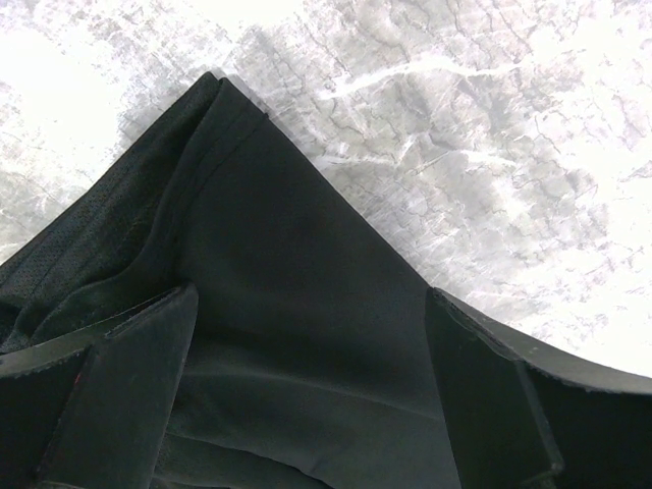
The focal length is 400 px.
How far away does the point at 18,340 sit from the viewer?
14.3 centimetres

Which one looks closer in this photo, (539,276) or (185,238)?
(185,238)

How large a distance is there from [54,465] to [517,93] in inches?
6.75

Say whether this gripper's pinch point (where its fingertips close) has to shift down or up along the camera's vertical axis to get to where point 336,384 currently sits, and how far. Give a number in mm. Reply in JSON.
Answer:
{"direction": "down", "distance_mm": 46}

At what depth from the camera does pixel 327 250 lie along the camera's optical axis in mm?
155

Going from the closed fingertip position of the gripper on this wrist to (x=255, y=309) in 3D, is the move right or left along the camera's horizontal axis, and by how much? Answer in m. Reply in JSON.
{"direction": "left", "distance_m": 0.022}

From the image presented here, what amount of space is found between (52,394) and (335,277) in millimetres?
105

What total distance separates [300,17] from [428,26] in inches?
1.68

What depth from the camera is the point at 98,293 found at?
0.460 ft

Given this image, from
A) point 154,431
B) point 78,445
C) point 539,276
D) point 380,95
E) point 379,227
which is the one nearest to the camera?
point 78,445

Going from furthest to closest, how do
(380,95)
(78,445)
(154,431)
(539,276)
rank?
(539,276), (380,95), (154,431), (78,445)

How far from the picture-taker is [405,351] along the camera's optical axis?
0.604ft

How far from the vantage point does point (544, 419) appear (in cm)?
6.7

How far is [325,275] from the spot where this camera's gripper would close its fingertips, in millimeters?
14

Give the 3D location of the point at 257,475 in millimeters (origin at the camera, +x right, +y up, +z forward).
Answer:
(-34, -115, 200)

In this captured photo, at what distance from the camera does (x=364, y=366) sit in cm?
18.2

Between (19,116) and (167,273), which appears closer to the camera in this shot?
(19,116)

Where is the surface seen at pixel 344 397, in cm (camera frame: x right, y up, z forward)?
(1.0, -7.2, 19.0)

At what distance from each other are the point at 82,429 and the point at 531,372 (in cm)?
8.9

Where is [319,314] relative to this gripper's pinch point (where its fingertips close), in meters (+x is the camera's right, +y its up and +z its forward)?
(0.004, -0.010, 0.017)

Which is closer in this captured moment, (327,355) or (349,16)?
(349,16)

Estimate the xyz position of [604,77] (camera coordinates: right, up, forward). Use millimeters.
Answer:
(107, 64, 150)

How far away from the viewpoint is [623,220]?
18.1 cm

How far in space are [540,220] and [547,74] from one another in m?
0.059

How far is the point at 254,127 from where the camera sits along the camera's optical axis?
132 millimetres

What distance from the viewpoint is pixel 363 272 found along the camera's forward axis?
0.534ft

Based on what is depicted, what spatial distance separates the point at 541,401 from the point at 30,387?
87 mm
